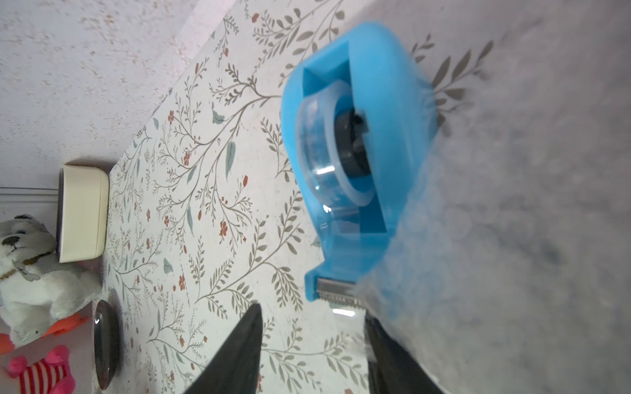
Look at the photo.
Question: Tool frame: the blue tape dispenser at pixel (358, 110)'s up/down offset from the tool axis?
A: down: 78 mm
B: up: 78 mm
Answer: B

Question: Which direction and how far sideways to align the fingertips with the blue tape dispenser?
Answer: Right: 14 mm.

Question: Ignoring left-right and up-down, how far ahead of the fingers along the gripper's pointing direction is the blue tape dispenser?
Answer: 14 mm.

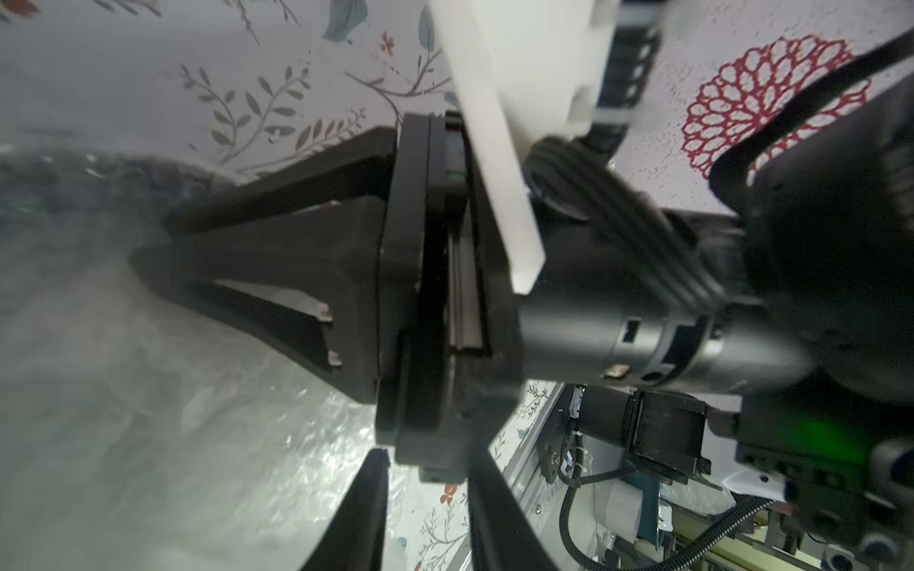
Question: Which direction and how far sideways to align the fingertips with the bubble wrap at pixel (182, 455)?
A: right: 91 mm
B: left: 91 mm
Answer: B

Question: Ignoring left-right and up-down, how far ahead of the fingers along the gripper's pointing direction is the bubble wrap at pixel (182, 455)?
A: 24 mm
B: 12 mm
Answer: B

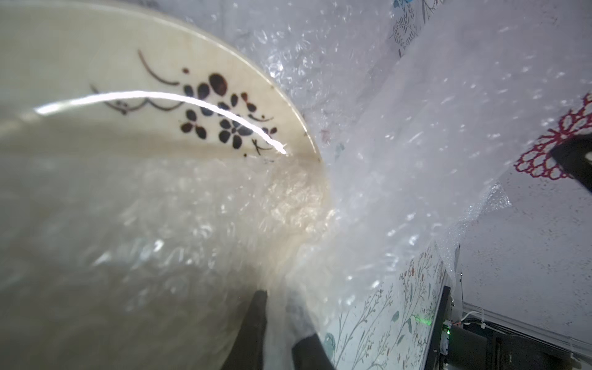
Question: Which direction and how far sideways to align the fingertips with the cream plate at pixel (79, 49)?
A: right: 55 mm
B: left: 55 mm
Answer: B

